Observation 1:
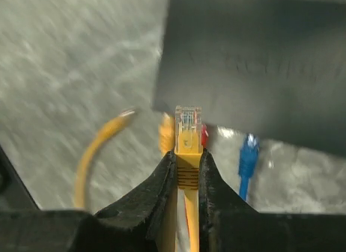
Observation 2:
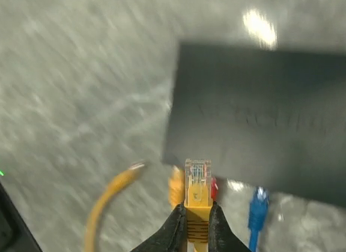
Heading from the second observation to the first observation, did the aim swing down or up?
Down.
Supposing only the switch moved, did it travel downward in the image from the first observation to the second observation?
Yes.
